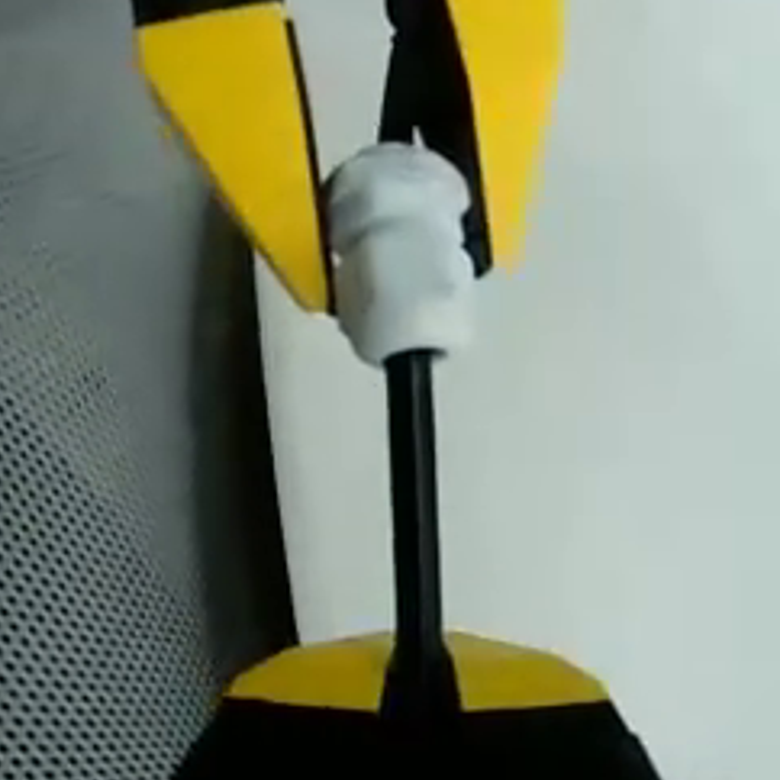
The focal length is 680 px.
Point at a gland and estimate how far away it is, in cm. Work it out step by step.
Position in the image: (401, 249)
Edges: (329, 258), (467, 248)
Size in the image = sqrt((467 - 329)^2 + (258 - 248)^2) = 138 px
Real size ≈ 2.2 cm
Depth = focal length * real size / size in the image = 680 * 2.2 / 138 = 10.8 cm
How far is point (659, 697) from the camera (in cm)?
16.7
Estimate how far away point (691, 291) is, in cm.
24.1
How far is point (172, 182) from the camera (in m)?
0.256
